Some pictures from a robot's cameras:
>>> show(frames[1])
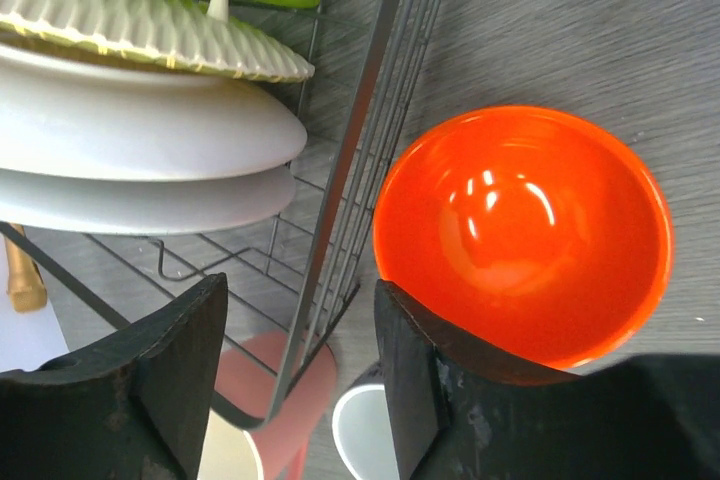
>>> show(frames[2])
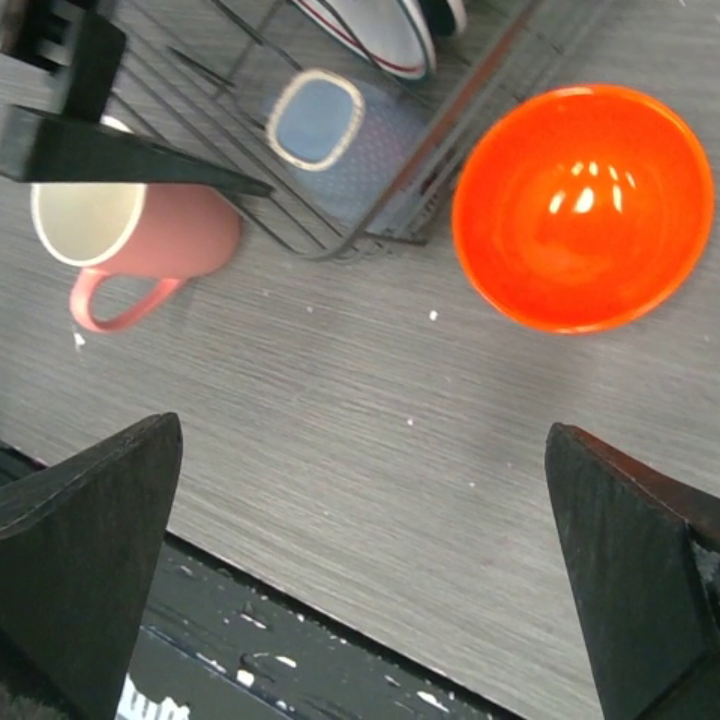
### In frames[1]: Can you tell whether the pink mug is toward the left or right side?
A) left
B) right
A

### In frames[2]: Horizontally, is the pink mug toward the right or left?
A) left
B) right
A

